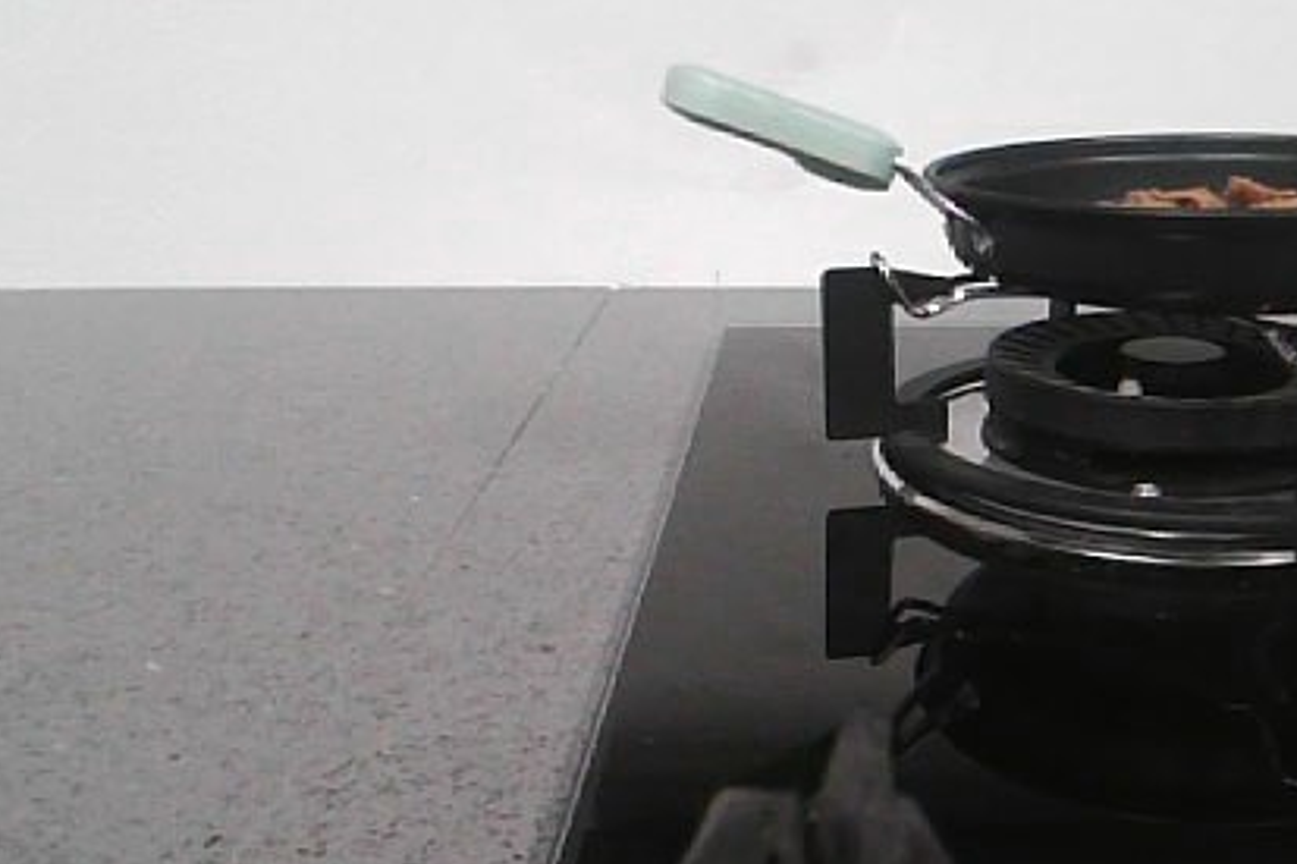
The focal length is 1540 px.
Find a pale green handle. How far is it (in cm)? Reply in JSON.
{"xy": [840, 149], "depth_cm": 39.6}
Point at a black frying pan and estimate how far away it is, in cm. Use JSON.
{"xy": [1041, 221], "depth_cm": 38.6}
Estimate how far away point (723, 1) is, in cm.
67.5
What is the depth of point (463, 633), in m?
0.373
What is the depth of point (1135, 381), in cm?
42.8
